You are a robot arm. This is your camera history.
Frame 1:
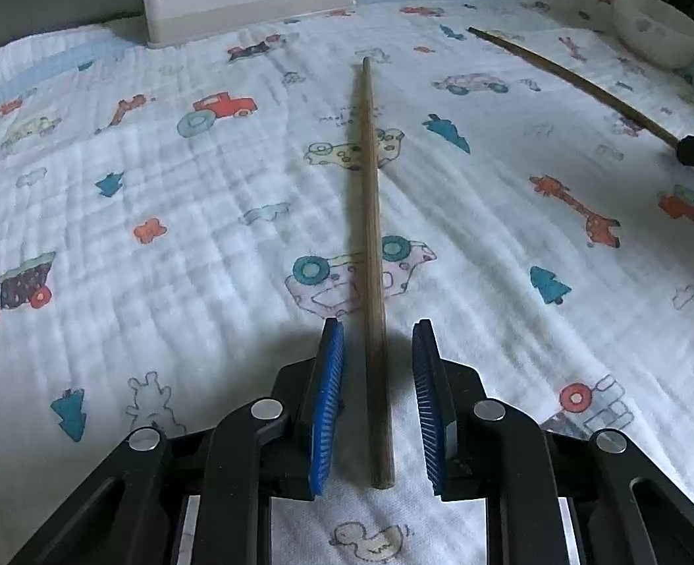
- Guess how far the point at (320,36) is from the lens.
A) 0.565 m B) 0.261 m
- B
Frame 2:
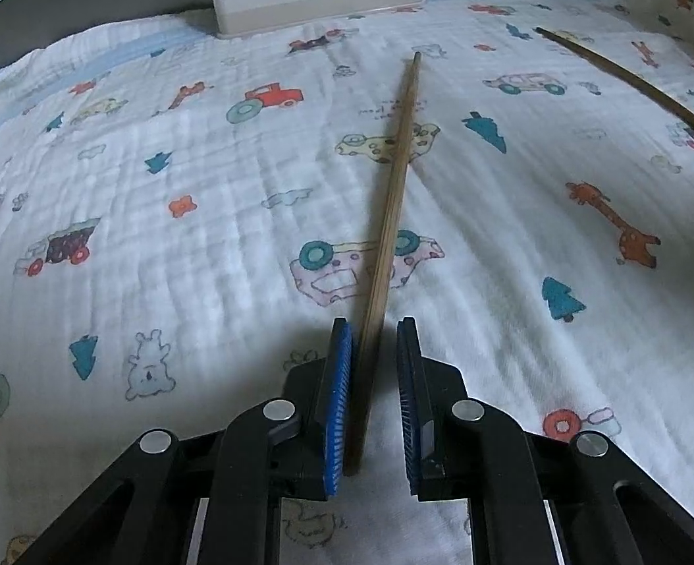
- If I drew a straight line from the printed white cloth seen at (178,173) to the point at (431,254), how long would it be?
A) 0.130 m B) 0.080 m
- A
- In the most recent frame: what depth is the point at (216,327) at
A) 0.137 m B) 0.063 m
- A
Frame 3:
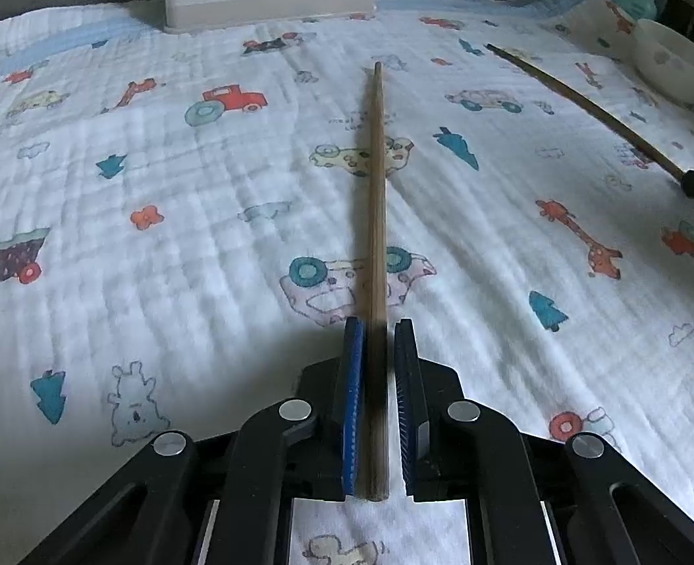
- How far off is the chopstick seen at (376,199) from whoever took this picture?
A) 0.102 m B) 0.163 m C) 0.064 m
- B
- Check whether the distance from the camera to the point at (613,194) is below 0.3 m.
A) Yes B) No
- A
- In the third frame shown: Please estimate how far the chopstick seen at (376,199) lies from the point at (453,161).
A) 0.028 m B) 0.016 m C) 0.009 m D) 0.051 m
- D
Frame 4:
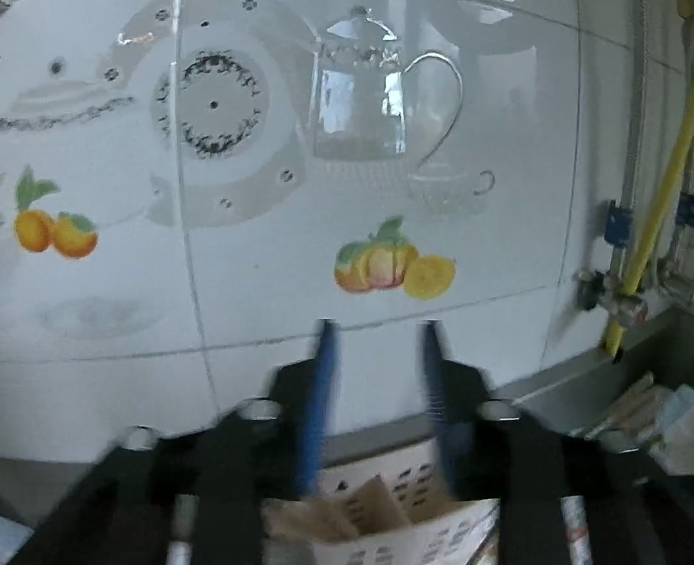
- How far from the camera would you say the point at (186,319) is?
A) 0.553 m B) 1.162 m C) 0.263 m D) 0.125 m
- C
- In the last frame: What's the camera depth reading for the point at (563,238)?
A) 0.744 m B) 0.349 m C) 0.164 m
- B
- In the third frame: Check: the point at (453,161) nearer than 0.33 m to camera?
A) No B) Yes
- B
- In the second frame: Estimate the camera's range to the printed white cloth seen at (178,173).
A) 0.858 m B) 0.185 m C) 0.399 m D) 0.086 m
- B
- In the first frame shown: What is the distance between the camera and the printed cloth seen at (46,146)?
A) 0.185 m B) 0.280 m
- A
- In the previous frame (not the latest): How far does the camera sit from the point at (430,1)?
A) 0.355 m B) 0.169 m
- A
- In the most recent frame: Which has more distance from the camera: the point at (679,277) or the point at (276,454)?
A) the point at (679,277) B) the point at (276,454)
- A
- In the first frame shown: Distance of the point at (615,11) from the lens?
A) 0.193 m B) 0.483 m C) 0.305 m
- C
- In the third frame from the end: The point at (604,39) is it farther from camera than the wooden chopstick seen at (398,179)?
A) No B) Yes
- B
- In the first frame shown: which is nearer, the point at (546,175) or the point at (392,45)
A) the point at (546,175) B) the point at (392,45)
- A
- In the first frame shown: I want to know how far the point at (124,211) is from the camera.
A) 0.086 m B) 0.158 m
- B
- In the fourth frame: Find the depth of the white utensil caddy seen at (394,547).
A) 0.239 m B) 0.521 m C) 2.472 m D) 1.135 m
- A
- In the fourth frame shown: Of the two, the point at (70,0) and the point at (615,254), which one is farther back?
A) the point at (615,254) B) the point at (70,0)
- A
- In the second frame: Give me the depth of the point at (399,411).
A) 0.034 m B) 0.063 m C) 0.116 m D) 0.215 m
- C
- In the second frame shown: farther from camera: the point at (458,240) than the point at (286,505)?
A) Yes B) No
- A
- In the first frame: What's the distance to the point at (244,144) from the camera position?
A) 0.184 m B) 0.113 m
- A
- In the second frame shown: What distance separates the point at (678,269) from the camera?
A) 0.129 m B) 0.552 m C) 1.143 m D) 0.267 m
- A
